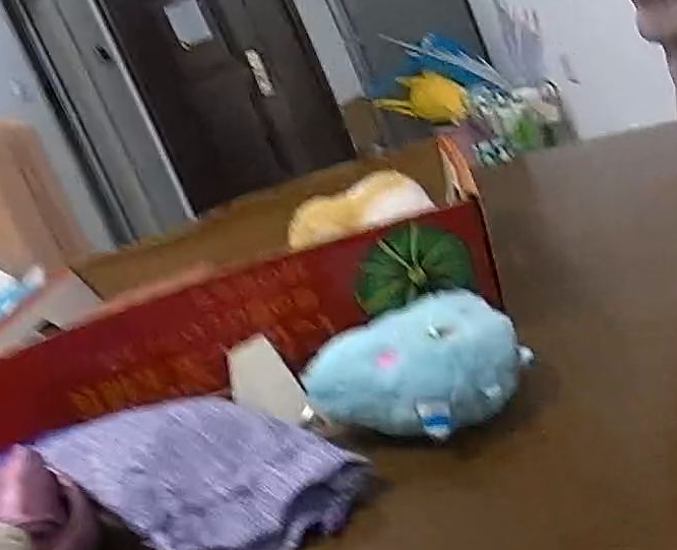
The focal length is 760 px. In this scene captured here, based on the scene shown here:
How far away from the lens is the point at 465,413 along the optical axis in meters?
0.277

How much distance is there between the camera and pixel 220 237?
0.590 meters

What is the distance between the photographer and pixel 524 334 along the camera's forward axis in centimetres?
36.1

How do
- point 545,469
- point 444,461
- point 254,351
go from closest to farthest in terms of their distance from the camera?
1. point 545,469
2. point 444,461
3. point 254,351

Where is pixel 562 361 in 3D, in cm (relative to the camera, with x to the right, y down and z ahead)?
(9.9, 3.3, 32.4)

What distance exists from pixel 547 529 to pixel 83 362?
0.859 feet

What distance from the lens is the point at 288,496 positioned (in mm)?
251

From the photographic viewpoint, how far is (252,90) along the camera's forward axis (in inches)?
190.71

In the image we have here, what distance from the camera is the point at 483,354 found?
0.920 feet

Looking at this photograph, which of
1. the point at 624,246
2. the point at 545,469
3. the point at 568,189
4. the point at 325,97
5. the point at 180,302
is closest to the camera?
the point at 545,469

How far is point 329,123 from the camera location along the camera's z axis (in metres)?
4.883

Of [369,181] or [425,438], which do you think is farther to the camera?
[369,181]

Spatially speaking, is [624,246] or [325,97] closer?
[624,246]

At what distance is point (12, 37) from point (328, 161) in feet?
7.225

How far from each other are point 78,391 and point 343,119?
4.602 m

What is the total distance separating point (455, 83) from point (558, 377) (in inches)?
100.29

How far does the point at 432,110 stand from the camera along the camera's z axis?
280.1cm

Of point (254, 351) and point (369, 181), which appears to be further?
point (369, 181)

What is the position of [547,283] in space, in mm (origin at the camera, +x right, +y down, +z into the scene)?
(117, 0, 415)

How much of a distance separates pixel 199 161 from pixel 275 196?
450.9 cm

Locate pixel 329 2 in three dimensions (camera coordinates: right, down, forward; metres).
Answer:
(0.009, -1.169, 3.082)

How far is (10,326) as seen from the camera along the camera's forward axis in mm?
494

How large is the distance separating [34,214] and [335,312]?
47.0 cm
